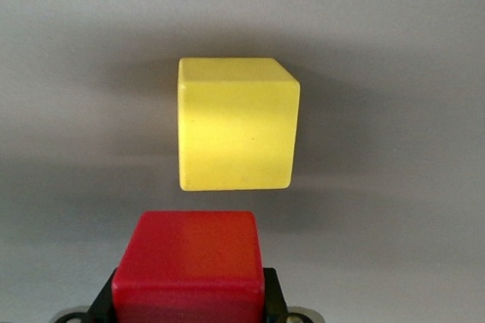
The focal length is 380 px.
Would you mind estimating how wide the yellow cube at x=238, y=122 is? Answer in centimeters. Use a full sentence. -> The yellow cube at x=238, y=122 has a width of 4.8 cm.
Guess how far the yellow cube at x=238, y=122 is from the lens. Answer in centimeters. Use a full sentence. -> The camera sees the yellow cube at x=238, y=122 at a depth of 15.0 cm.
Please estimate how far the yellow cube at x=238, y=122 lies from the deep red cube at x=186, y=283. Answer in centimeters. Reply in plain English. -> Straight-line distance, the yellow cube at x=238, y=122 to the deep red cube at x=186, y=283: 6.3 cm.
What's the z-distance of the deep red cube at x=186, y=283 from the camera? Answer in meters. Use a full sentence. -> The deep red cube at x=186, y=283 has a depth from the camera of 0.123 m.
